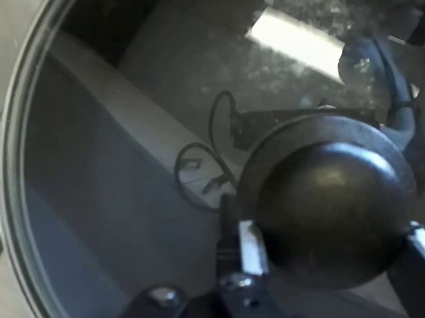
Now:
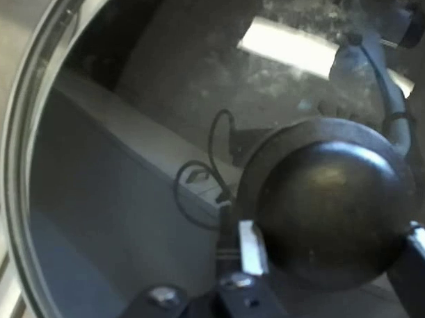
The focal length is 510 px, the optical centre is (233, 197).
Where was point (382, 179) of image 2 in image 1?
moved
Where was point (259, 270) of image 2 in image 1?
moved
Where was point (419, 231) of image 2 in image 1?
moved
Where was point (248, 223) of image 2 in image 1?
moved
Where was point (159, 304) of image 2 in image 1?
on the gripper
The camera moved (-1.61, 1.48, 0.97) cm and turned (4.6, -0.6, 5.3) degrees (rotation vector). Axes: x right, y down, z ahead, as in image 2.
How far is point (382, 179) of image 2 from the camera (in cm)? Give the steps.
Match in image 1: it moved, so can't triangulate
Depth ≈ 15.4 cm
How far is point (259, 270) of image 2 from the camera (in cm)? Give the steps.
Match in image 1: it moved, so can't triangulate
Depth ≈ 13.4 cm
